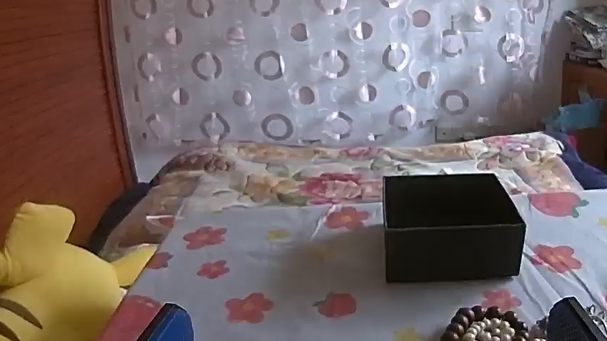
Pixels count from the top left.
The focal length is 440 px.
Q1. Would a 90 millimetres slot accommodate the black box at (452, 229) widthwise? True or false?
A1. False

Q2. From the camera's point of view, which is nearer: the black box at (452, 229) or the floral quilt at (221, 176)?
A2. The black box

